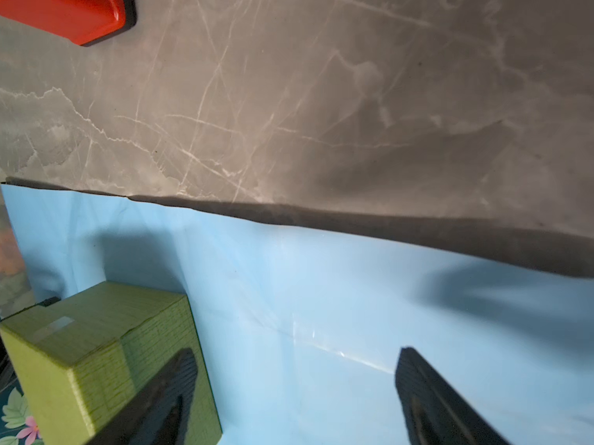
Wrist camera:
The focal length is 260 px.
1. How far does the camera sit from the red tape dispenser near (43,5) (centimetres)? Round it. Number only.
13
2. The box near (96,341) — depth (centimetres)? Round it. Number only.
16
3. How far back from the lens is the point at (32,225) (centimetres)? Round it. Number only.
32
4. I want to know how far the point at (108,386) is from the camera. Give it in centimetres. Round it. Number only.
16
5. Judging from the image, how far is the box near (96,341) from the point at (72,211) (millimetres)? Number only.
164
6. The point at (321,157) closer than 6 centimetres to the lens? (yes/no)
no
